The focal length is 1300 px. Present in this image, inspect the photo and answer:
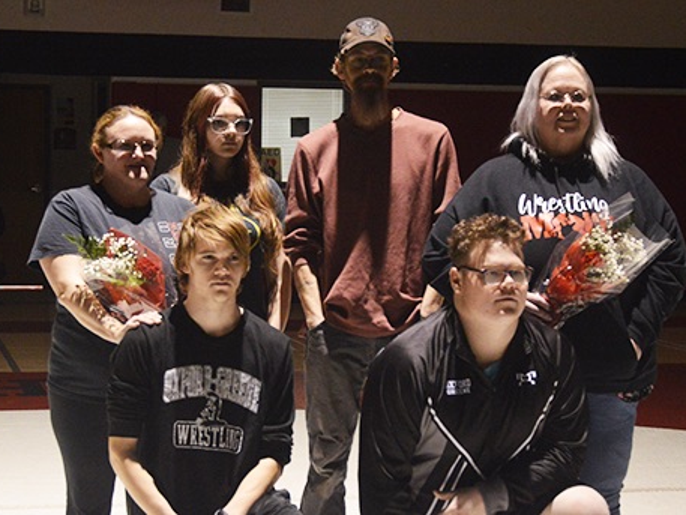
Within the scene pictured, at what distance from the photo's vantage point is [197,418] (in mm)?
3287

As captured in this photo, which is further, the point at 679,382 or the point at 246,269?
the point at 679,382

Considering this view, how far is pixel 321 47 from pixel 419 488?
34.2 ft

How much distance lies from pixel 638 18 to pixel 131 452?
38.2 feet

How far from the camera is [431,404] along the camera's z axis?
3138mm

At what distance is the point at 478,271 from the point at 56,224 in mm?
1213

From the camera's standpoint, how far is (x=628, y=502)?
5.40 metres

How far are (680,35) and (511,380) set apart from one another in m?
11.7

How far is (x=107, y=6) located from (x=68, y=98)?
1595 mm

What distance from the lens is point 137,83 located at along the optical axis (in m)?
13.0

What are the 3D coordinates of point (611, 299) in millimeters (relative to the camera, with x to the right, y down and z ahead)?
(694, 109, 3370)

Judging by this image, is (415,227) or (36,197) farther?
(36,197)

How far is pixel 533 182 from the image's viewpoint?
3.40m

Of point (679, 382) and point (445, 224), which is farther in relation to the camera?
point (679, 382)

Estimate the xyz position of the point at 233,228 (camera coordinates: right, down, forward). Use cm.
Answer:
(-28, -7, 331)

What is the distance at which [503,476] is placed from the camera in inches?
125

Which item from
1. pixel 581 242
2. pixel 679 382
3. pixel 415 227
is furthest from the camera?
pixel 679 382

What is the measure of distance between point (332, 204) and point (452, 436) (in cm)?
104

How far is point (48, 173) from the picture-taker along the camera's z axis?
14.2m

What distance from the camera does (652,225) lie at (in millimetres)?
3407

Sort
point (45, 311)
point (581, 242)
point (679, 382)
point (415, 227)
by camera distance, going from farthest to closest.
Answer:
point (45, 311) > point (679, 382) > point (415, 227) > point (581, 242)

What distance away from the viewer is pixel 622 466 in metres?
3.43

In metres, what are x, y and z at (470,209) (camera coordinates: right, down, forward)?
(0.34, -0.13, 3.43)
